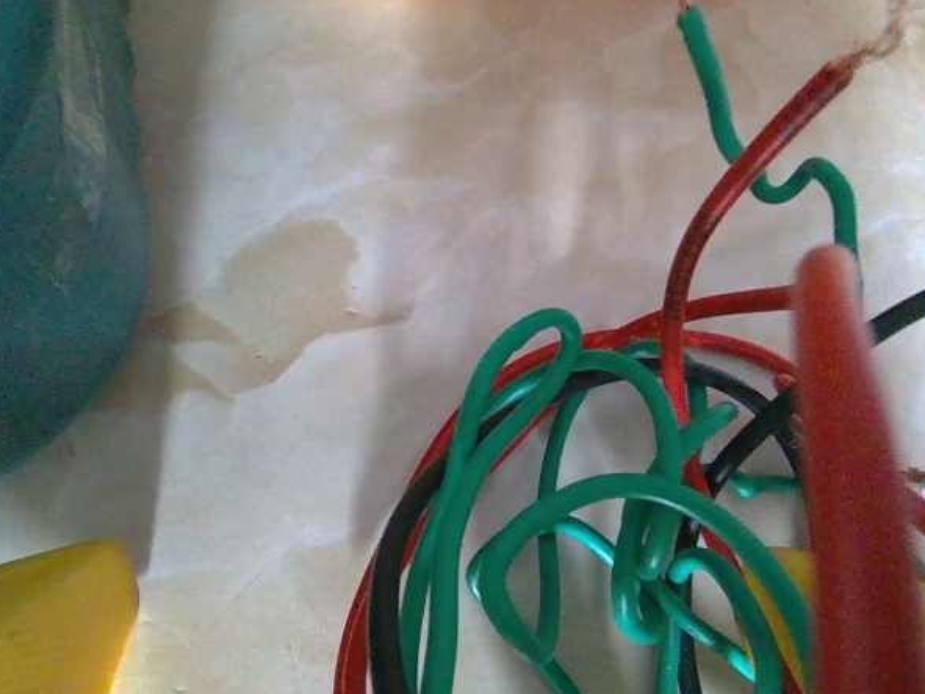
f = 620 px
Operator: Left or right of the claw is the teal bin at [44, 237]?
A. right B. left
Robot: B. left
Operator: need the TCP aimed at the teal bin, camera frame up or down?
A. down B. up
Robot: B. up
